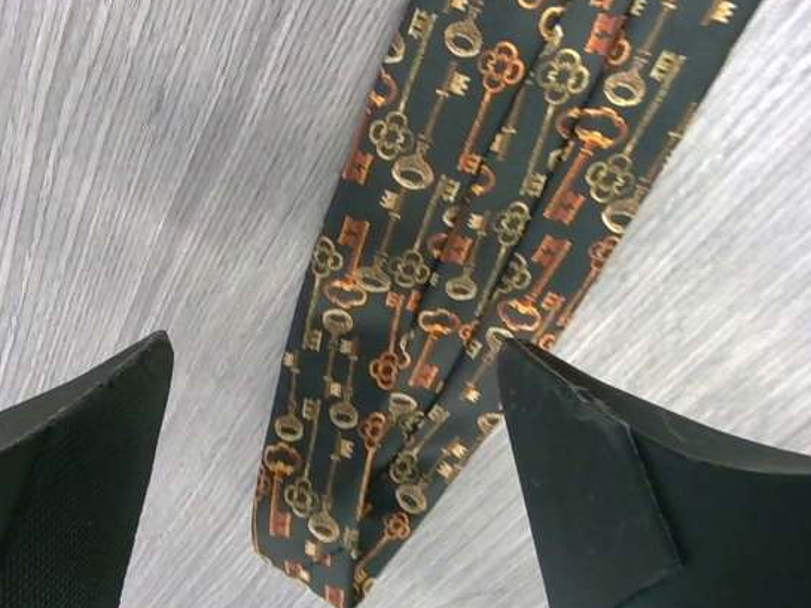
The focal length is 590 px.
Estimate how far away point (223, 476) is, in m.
0.230
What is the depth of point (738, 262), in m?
0.152
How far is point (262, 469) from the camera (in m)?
0.182
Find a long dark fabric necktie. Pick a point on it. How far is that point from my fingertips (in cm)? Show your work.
Where the fingertips would meet: pixel (340, 344), depth ≈ 14.9 cm
Long dark fabric necktie: pixel (563, 42), depth ≈ 13.3 cm
Ahead = object depth - fingertip depth = 13.3 - 14.9 = -1.6 cm
Right of the fingertips ≈ 5.1 cm
Down from the fingertips ≈ -7.1 cm
Straight-line distance = √(ahead² + right² + down²) = √((-1.6)² + 5.1² + (-7.1)²) = 8.9 cm
